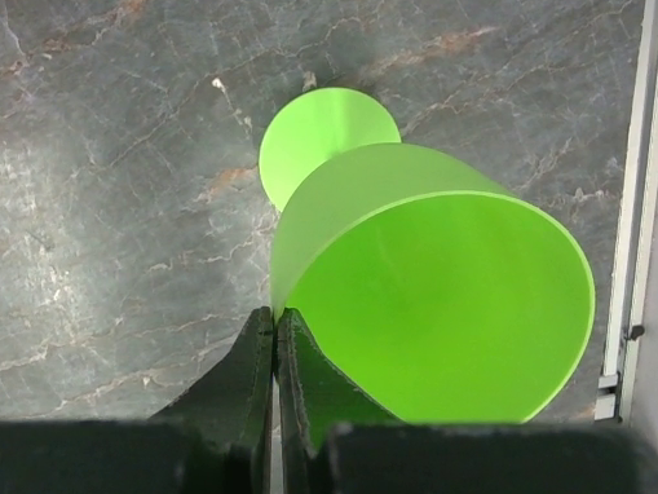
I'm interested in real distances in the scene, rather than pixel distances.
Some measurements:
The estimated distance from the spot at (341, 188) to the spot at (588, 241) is 26.4 cm.
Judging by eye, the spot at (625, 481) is 3.3 cm from the camera.
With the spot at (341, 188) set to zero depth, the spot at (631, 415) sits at 33.1 cm.
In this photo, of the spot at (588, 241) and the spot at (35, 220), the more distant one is the spot at (588, 241).
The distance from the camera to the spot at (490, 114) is 32.0 cm.
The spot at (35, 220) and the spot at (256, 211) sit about 12.2 cm from each other.
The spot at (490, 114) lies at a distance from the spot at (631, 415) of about 31.4 cm.
